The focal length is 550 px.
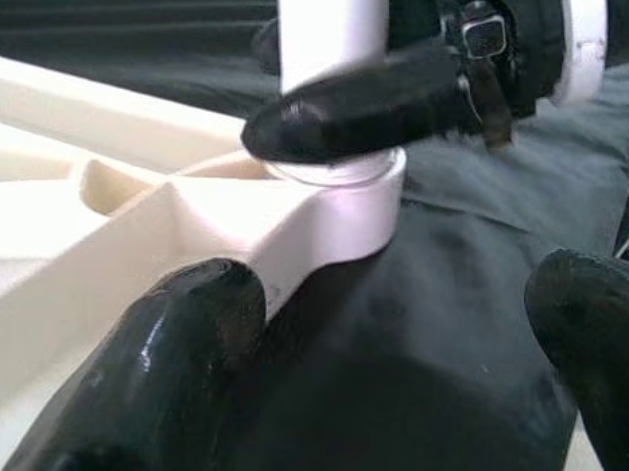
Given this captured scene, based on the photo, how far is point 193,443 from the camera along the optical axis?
68 mm

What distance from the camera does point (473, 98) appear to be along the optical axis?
15.4cm

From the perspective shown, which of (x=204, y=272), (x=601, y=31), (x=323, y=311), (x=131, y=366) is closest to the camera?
(x=131, y=366)

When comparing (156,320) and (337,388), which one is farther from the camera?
(337,388)

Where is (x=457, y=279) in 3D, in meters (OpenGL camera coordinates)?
(0.058, -0.018, -0.219)

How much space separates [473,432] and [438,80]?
103 millimetres

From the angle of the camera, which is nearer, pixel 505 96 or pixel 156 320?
pixel 156 320

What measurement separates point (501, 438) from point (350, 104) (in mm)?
107

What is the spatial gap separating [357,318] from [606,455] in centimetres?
13.3

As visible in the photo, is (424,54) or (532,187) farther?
(532,187)

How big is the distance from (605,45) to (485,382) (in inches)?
4.27

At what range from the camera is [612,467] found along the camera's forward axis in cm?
7.1

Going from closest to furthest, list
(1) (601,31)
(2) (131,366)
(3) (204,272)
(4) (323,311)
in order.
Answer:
(2) (131,366), (3) (204,272), (1) (601,31), (4) (323,311)

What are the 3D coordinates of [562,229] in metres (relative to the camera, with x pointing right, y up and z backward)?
(0.114, 0.003, -0.244)

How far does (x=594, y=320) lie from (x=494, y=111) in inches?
3.75

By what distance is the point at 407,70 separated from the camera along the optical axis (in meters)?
0.155

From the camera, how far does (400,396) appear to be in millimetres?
173

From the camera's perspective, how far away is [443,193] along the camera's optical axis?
0.895 feet

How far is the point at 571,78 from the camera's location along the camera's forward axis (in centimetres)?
15.8

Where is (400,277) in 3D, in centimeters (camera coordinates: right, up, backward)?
(3.5, -1.7, -22.1)

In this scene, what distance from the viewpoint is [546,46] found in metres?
0.153

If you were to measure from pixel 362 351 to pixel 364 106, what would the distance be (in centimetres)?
8.4

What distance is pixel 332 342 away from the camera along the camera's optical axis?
0.193 m
